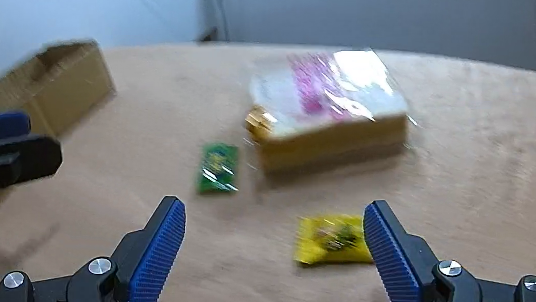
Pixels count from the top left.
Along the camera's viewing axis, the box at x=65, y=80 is 27.2 cm out.
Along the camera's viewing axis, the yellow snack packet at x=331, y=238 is 15.2 cm out.
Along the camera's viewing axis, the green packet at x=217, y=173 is 21.1 cm out.
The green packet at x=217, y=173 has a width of 2.6 cm.
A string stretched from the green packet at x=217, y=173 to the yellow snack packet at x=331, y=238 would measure 9.3 cm.
